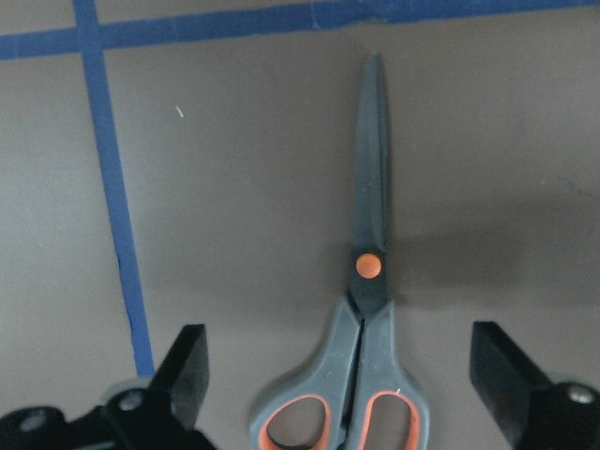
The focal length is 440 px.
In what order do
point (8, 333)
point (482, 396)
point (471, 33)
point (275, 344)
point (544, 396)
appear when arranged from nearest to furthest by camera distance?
1. point (544, 396)
2. point (482, 396)
3. point (471, 33)
4. point (275, 344)
5. point (8, 333)

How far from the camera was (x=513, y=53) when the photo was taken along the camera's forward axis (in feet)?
0.508

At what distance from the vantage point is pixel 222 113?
0.581ft

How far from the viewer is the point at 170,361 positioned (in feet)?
0.374

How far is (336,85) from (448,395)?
0.139 m

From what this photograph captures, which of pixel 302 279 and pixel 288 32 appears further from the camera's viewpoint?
pixel 302 279

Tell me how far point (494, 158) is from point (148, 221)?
0.477 ft

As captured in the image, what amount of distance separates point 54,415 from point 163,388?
0.022 meters

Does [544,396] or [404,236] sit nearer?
[544,396]

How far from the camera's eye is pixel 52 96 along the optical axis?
7.37 inches

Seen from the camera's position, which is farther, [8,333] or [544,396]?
[8,333]

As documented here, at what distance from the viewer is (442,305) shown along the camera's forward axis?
0.593 ft

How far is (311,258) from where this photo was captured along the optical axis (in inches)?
7.31

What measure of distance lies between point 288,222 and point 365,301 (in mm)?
46

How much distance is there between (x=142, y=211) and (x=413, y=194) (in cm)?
11.6

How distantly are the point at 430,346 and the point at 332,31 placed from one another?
133mm

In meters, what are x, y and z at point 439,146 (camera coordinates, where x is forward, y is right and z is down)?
(0.166, 0.050, -0.029)

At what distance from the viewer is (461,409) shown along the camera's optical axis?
191mm

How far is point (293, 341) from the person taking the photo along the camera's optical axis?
0.644 feet

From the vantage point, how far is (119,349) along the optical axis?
21.3 centimetres

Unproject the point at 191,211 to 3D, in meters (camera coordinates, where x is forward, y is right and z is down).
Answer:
(0.189, -0.050, -0.005)

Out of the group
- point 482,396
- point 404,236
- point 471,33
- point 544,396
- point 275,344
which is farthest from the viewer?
point 275,344

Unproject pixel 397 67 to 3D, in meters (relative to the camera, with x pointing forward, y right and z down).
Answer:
(0.162, 0.033, -0.058)
